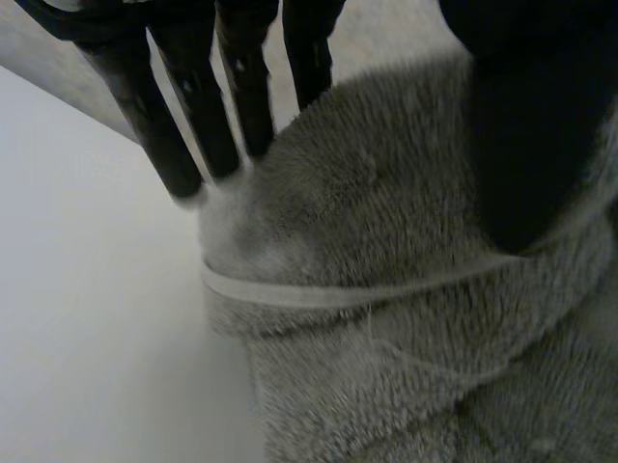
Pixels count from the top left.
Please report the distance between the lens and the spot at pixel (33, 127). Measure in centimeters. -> Maybe 41.0 centimetres.
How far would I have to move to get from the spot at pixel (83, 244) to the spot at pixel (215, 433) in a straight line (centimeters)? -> roughly 21.0 centimetres
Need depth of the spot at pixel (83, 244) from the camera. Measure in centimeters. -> Around 35.2 centimetres.
